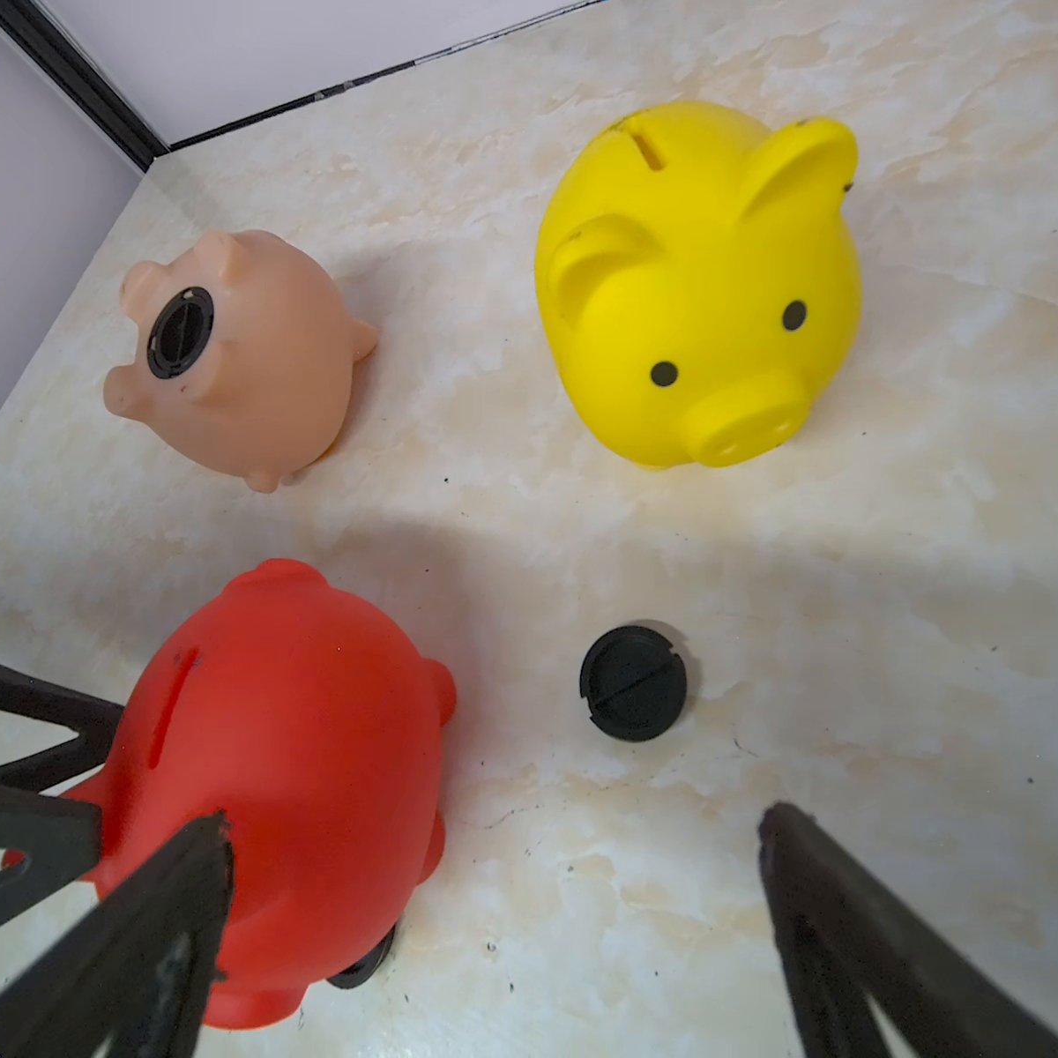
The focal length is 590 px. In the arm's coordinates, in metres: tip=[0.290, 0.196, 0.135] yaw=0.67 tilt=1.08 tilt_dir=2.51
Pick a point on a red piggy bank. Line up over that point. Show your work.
Red piggy bank: pixel (287, 711)
Going straight down, the gripper lands at: (662, 876)
Gap right in the picture ≈ -0.079 m
Gap up in the picture ≈ 0.034 m
Picture right, in the arm's axes = (cos(yaw), sin(yaw)) = (cos(0.67), sin(0.67)) = (0.784, 0.621)
Picture up, in the arm's axes = (-sin(yaw), cos(yaw)) = (-0.621, 0.784)
Move = gap right * picture right + gap up * picture up = -0.079 * (0.784, 0.621) + 0.034 * (-0.621, 0.784) = (-0.083, -0.022) m
New position = tip + move = (0.290, 0.196) + (-0.083, -0.022) = (0.207, 0.174) m
Distance to move = sqrt((-0.083)^2 + (-0.022)^2) = 0.086 m
Lined up to begin with (within 0.02 m)? 0.086 >= 0.02, so no
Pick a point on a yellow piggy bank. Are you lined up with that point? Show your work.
Yellow piggy bank: pixel (699, 273)
Going straight down, the gripper lands at: (662, 876)
Gap right in the picture ≈ 0.050 m
Gap up in the picture ≈ 0.133 m
Picture right, in the arm's axes = (cos(yaw), sin(yaw)) = (cos(0.67), sin(0.67)) = (0.784, 0.621)
Picture up, in the arm's axes = (-sin(yaw), cos(yaw)) = (-0.621, 0.784)
Move = gap right * picture right + gap up * picture up = 0.050 * (0.784, 0.621) + 0.133 * (-0.621, 0.784) = (-0.043, 0.135) m
New position = tip + move = (0.290, 0.196) + (-0.043, 0.135) = (0.247, 0.331) m
Distance to move = sqrt((-0.043)^2 + 0.135^2) = 0.142 m
Lined up (within 0.02 m)? 0.142 >= 0.02, so no
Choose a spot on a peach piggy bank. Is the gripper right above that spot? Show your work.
Peach piggy bank: pixel (252, 343)
Going straight down, the gripper lands at: (662, 876)
Gap right in the picture ≈ -0.135 m
Gap up in the picture ≈ 0.191 m
Picture right, in the arm's axes = (cos(yaw), sin(yaw)) = (cos(0.67), sin(0.67)) = (0.784, 0.621)
Picture up, in the arm's axes = (-sin(yaw), cos(yaw)) = (-0.621, 0.784)
Move = gap right * picture right + gap up * picture up = -0.135 * (0.784, 0.621) + 0.191 * (-0.621, 0.784) = (-0.224, 0.066) m
New position = tip + move = (0.290, 0.196) + (-0.224, 0.066) = (0.066, 0.262) m
Distance to move = sqrt((-0.224)^2 + 0.066^2) = 0.234 m
Lined up (within 0.02 m)? 0.234 >= 0.02, so no
